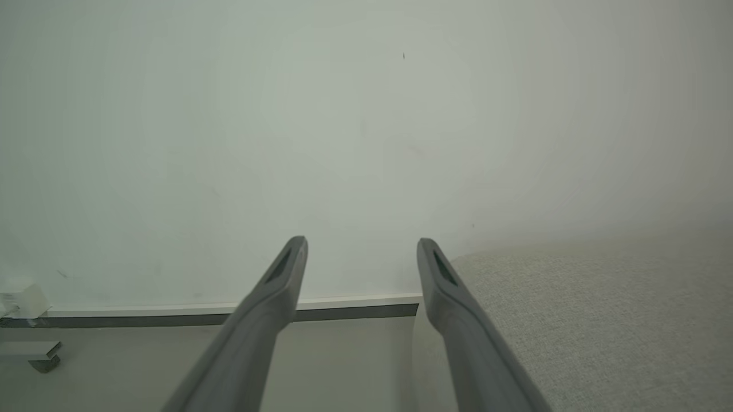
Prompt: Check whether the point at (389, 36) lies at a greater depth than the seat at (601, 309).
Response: Yes

